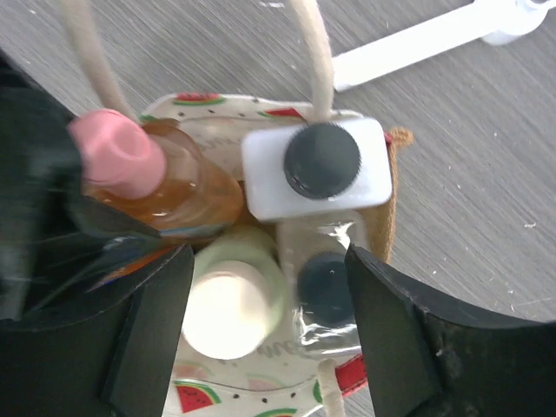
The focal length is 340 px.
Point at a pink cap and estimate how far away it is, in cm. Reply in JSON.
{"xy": [124, 162], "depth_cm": 13.3}
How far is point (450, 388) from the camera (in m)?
0.064
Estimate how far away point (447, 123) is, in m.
0.338
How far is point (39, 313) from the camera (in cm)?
7.9
